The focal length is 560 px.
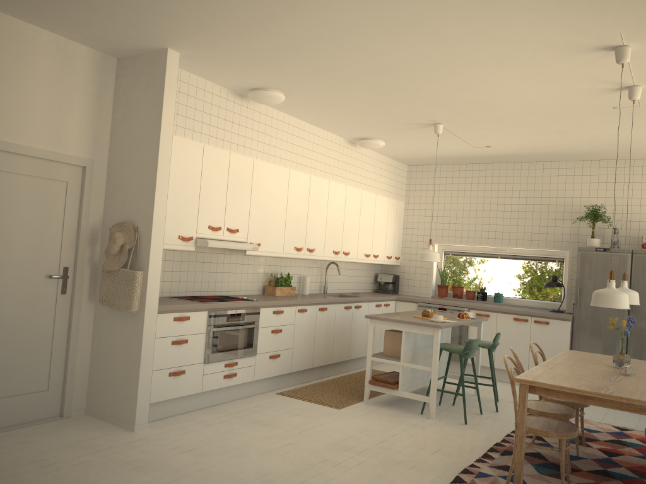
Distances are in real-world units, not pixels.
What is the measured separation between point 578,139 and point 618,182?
1275mm

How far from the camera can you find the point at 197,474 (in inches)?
136

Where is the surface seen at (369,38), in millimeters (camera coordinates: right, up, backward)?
(314, 1349, -3786)

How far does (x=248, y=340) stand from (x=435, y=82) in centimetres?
284

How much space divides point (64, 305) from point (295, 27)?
107 inches

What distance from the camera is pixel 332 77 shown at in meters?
4.65

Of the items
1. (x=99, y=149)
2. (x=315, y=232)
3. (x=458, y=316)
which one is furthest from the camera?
(x=315, y=232)

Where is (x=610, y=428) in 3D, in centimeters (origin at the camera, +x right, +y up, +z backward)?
(268, -178, -522)

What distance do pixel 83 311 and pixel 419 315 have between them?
3165 millimetres

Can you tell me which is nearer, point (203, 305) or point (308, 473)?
point (308, 473)

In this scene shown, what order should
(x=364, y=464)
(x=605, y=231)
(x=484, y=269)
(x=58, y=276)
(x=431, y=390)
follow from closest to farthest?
(x=364, y=464), (x=58, y=276), (x=431, y=390), (x=605, y=231), (x=484, y=269)

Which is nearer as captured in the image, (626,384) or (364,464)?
(626,384)

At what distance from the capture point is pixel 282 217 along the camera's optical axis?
19.7ft

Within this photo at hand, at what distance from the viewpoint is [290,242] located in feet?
20.1

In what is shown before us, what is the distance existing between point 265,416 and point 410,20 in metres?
3.34

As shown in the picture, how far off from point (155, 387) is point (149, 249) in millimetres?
1097

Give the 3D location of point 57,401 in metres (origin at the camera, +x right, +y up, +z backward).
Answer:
(-2.05, -1.27, -4.32)

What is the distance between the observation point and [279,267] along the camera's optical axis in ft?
21.4

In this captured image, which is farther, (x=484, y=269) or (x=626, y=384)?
(x=484, y=269)

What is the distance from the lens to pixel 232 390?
5.19 metres

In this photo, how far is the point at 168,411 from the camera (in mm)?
4555

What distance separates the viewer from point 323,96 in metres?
5.23

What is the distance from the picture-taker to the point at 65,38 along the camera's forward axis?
4206 mm
